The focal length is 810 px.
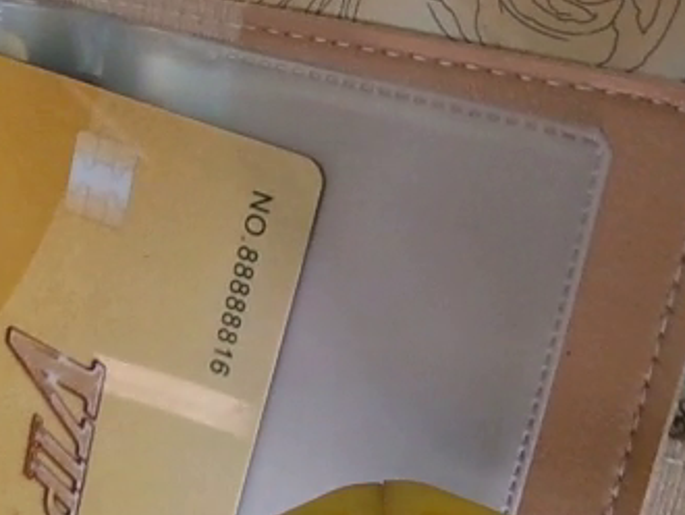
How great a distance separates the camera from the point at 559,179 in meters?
0.092

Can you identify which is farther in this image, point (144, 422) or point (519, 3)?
point (144, 422)

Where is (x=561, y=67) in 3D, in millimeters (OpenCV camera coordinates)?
(25, -22, 91)

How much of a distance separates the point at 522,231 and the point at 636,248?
1.3 cm

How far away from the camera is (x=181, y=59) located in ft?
0.339

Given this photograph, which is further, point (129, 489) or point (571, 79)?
point (129, 489)

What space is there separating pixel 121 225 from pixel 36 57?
2.5 cm

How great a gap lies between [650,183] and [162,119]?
6.0 cm

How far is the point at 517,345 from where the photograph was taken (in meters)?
0.097

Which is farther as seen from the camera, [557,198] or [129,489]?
[129,489]

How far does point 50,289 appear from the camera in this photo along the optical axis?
11.3cm

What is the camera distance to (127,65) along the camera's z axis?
10.5cm

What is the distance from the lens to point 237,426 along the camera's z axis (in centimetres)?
10.9

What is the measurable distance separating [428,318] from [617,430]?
2.6 centimetres

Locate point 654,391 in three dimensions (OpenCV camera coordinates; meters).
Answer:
(0.037, 0.016, 0.094)

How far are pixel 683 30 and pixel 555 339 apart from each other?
0.038 metres

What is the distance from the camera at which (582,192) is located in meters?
0.092

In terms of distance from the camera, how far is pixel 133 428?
114mm

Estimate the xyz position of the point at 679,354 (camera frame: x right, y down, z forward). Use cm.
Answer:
(3.9, 1.1, 9.3)

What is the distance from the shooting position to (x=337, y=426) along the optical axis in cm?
10.6

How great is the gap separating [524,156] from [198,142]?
4.1cm
